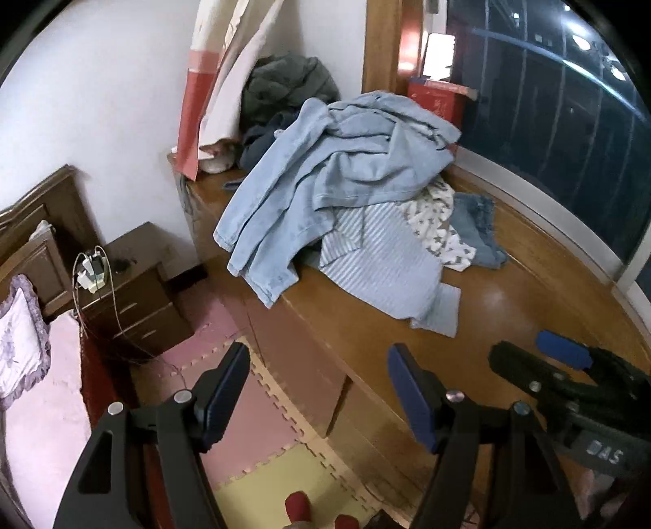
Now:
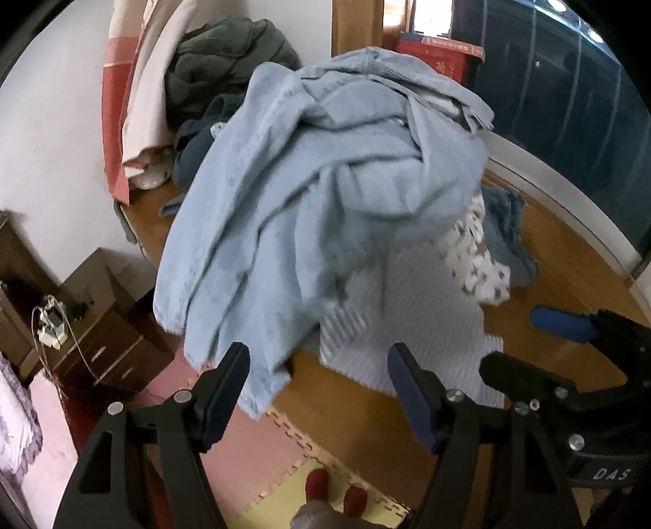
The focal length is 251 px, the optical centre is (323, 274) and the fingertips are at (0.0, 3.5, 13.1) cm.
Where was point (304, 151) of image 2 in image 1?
[324, 145]
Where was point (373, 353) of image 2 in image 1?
[355, 269]
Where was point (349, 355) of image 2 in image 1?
[339, 267]
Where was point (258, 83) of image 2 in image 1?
[305, 109]
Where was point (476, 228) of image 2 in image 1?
[442, 211]
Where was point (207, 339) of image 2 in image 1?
[248, 252]
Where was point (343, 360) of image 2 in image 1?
[335, 270]
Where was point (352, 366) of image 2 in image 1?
[341, 276]
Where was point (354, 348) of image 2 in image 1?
[343, 263]
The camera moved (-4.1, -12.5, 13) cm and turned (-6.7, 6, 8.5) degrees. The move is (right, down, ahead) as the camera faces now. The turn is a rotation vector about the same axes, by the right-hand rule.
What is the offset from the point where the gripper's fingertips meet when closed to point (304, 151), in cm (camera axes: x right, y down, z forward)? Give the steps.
In image 1: (324, 145)
Lens distortion: too large to triangulate
Estimated depth ≈ 18.6 cm
Right of the camera ≈ -1.5 cm
Down from the camera ≈ -10.0 cm
Offset = (right, down, depth) − fingertips = (-1.5, -10.0, 18.6) − (0.0, 3.5, 13.1) = (-1.5, -13.5, 5.5) cm
Between the fingers? no
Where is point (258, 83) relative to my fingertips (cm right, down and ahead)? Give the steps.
In image 1: (305, 109)
Lens distortion: too large to triangulate
Estimated depth ≈ 17.8 cm
Right of the camera ≈ -6.1 cm
Down from the camera ≈ -17.9 cm
Offset = (right, down, depth) − fingertips = (-6.1, -17.9, 17.8) − (0.0, 3.5, 13.1) = (-6.1, -21.4, 4.7) cm
Between the fingers? no
